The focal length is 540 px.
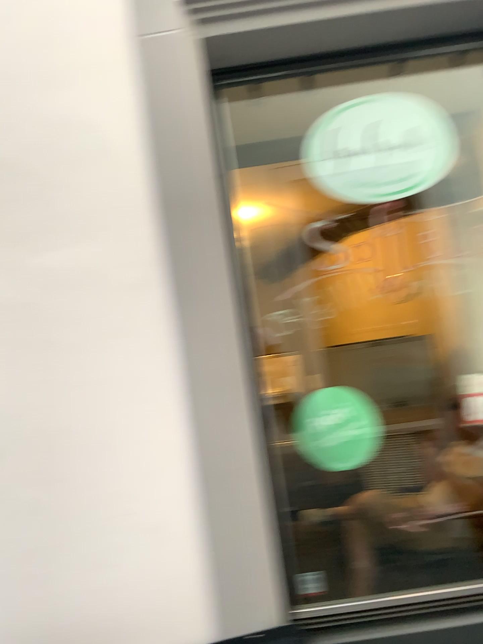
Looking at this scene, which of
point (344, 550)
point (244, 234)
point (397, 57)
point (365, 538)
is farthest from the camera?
point (244, 234)

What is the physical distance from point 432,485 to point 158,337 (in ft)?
7.48

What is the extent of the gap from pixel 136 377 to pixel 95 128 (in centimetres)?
73

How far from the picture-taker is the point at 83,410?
150 centimetres

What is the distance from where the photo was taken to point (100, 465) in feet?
4.89

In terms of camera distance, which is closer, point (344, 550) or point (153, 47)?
point (153, 47)

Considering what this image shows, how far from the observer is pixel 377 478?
144 inches

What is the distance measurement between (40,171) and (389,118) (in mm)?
1157

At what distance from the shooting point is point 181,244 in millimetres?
1505

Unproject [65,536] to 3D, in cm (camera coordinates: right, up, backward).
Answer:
(-48, -61, -148)

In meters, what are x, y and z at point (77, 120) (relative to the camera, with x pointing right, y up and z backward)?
(-0.47, 0.56, -1.56)

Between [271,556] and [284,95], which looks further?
[284,95]

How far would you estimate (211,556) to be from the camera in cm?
145

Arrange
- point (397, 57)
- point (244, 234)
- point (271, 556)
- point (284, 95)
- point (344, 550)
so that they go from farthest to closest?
point (244, 234)
point (344, 550)
point (284, 95)
point (397, 57)
point (271, 556)

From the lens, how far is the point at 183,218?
1511 millimetres

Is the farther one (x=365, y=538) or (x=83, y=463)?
(x=365, y=538)

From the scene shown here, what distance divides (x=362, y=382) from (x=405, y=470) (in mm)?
637

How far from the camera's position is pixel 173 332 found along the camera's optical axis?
1500 millimetres

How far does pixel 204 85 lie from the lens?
1695 millimetres

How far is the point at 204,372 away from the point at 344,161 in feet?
2.93

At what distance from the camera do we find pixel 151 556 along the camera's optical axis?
1.47 m

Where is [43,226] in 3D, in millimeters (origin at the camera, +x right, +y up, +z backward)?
(-568, 255, -1541)

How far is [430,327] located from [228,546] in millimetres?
3245
